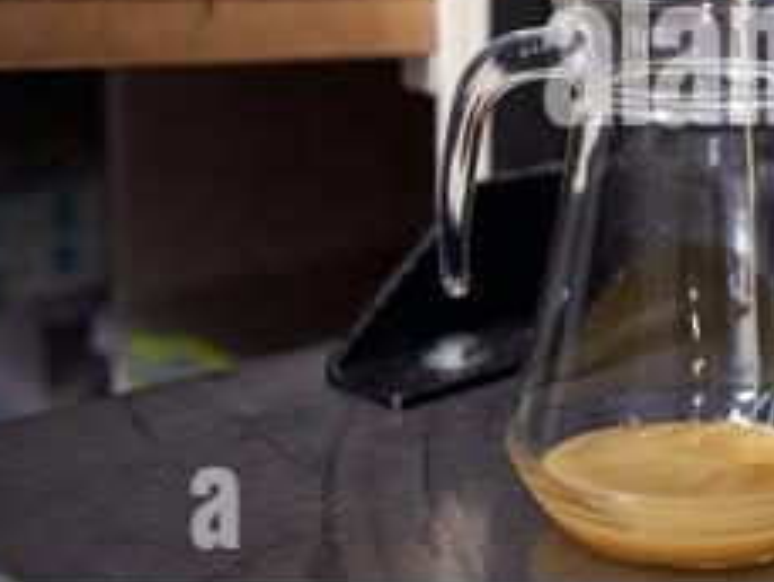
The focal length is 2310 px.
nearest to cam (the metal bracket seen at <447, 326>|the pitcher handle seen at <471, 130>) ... pitcher handle
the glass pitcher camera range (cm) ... 86.2
